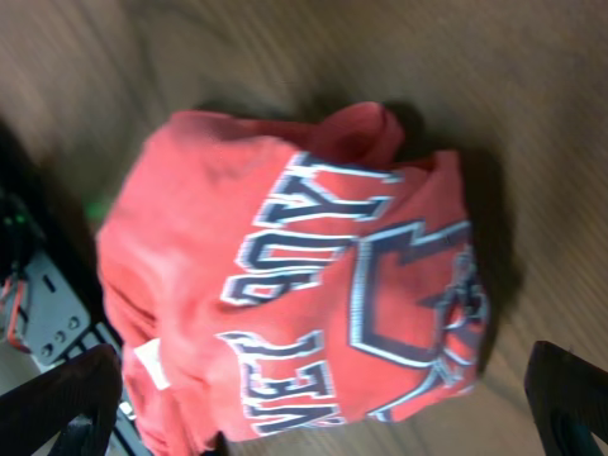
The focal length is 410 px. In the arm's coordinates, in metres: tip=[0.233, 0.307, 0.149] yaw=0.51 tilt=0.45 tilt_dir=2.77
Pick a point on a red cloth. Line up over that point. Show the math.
Red cloth: pixel (286, 253)
Where the gripper would land: (381, 290)
Gap right in the picture: about -0.041 m
Gap up in the picture: about 0.015 m
Picture right, in the arm's axes = (cos(yaw), sin(yaw)) = (cos(0.51), sin(0.51)) = (0.873, 0.488)
Picture up, in the arm's axes = (-sin(yaw), cos(yaw)) = (-0.488, 0.873)
Move = gap right * picture right + gap up * picture up = -0.041 * (0.873, 0.488) + 0.015 * (-0.488, 0.873) = (-0.043, -0.007) m
Goal = tip + move = (0.233, 0.307) + (-0.043, -0.007) = (0.190, 0.300) m
Distance to move = sqrt((-0.043)^2 + (-0.007)^2) = 0.044 m
Lined up already (within 0.02 m)? 0.044 >= 0.02, so no
